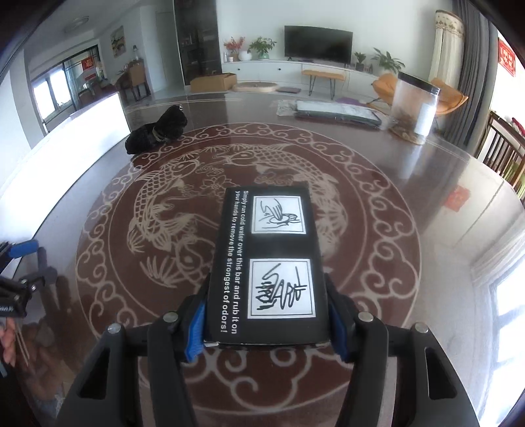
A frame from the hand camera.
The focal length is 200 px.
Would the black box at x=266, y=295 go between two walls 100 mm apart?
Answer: yes
